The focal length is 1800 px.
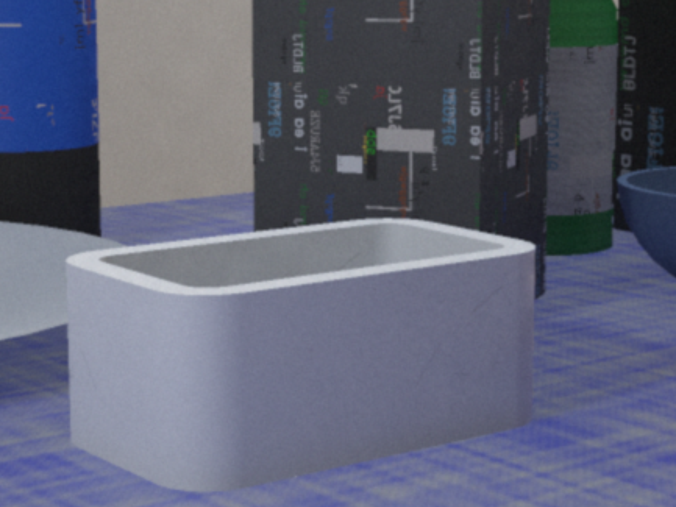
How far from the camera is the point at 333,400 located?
39.3 centimetres

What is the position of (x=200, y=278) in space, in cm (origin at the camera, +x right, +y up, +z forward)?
(-3.3, -0.6, 43.5)

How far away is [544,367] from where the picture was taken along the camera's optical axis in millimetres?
487

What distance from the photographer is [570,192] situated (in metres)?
0.651

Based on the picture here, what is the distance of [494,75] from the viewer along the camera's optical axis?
1.698 feet

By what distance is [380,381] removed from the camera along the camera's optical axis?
40.1 centimetres

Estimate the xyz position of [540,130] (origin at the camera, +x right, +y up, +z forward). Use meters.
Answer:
(0.064, 0.039, 0.567)

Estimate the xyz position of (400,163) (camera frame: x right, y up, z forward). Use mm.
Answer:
(18, 26, 520)

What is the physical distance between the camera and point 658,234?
573mm

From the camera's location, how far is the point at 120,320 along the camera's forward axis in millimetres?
391

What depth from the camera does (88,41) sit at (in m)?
0.645

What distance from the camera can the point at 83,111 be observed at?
646 millimetres
